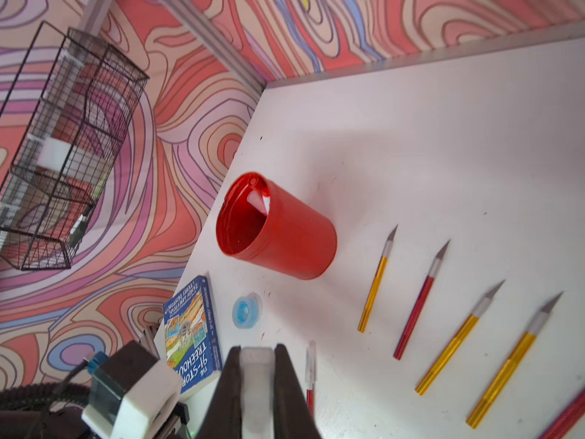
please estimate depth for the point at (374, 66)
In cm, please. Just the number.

47.2

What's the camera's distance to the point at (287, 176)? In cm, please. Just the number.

50.5

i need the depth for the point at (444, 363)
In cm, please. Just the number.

27.3

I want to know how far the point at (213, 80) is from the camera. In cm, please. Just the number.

62.6

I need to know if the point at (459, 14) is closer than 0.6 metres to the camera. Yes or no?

Yes.

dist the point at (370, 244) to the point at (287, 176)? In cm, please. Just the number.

21.9

